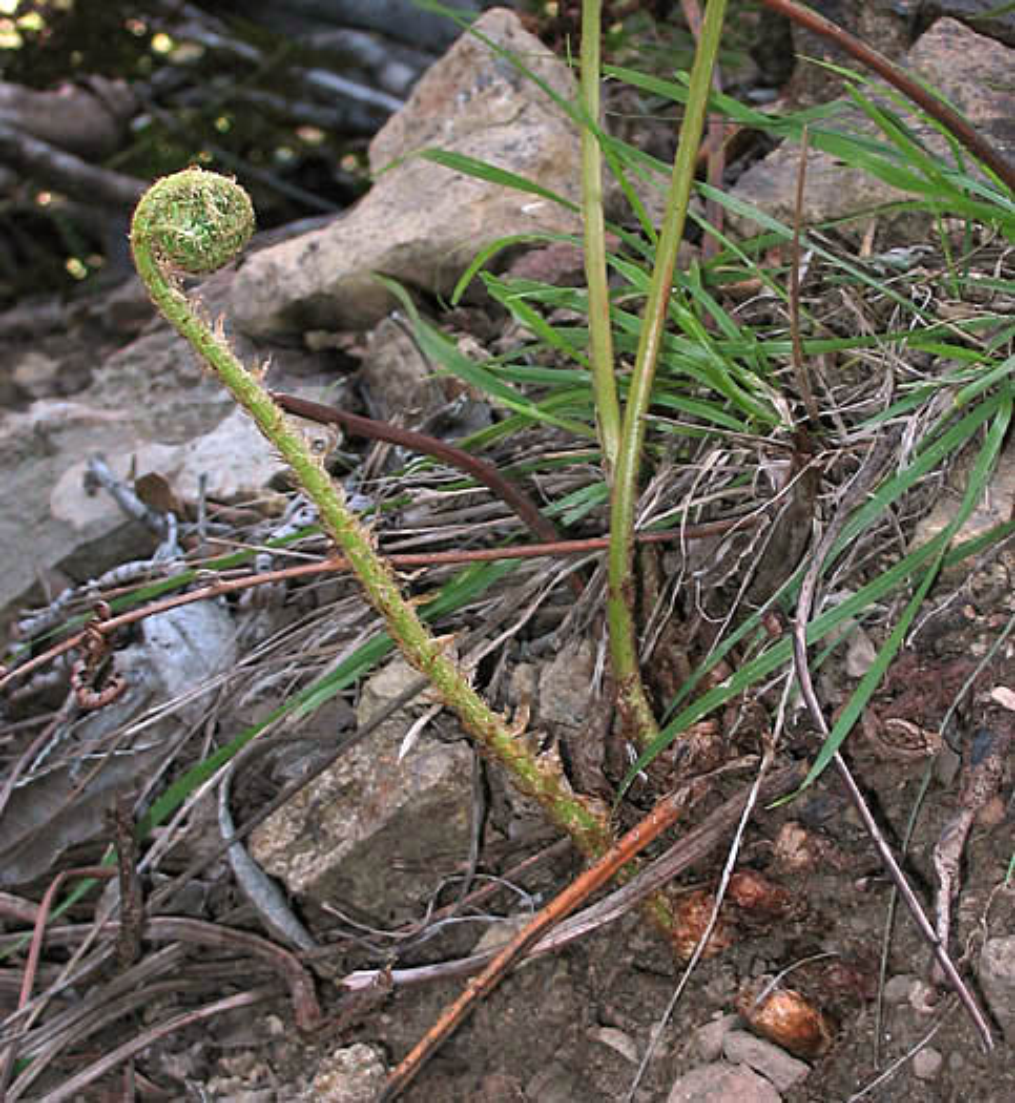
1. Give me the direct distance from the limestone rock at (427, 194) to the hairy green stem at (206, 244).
0.290 metres
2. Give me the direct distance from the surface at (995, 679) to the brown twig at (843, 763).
0.050 metres
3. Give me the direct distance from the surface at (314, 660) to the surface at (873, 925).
0.185 metres
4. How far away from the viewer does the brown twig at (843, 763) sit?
0.444 metres
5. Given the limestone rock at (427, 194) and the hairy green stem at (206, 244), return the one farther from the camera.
the limestone rock
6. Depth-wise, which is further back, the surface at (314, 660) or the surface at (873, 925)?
the surface at (314, 660)
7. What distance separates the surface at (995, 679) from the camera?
0.465 metres
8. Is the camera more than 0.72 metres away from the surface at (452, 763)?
no
